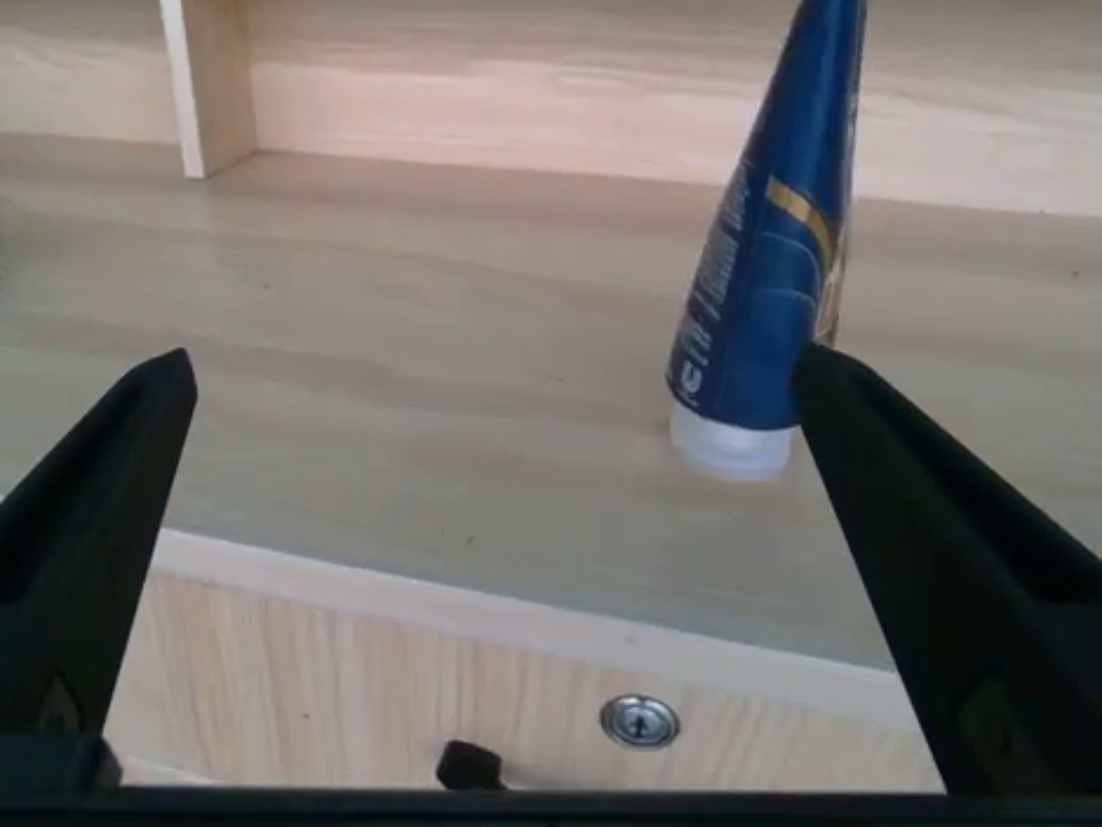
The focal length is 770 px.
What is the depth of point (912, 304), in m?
0.441
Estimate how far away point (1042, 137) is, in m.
0.538
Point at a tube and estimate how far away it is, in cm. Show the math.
Position in the image: (764, 294)
Edge pixels: (723, 206), (843, 246)
Span in pixels = √((843 − 723)² + (246 − 206)²) = 126 px
True span ≈ 3.8 cm
Distance from the camera = focal length × true span ÷ span in pixels = 770 × 3.8 ÷ 126 = 23.2 cm
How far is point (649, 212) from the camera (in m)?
0.557
